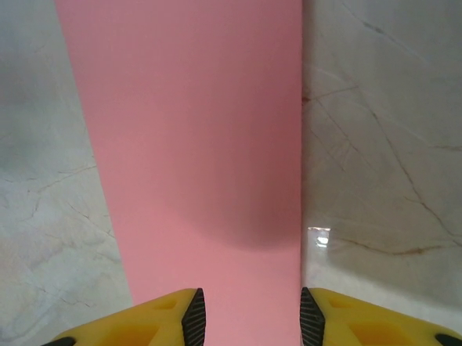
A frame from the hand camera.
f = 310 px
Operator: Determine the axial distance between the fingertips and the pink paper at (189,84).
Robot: 3.8 centimetres.
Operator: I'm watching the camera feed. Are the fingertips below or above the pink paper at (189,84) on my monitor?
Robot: Below.
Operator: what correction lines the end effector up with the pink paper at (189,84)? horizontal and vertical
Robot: 2.1 centimetres to the left / 5.8 centimetres up.
